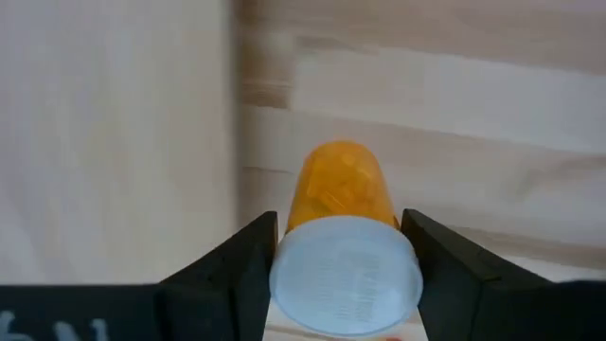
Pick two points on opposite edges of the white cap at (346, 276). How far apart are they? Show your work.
Real size ≈ 4.1 cm
Opposite edges: (270, 276), (421, 276)
Apparent size = 421 - 270 = 151 px
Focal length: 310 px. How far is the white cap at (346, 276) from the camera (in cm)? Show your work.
Distance = focal length * real size / apparent size = 310 * 4.1 / 151 = 8.4 cm
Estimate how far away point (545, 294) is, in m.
0.05
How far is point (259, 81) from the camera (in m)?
0.18
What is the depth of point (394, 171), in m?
0.20
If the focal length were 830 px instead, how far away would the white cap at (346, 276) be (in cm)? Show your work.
Distance = focal length * real size / apparent size = 830 * 4.1 / 151 = 22.5 cm
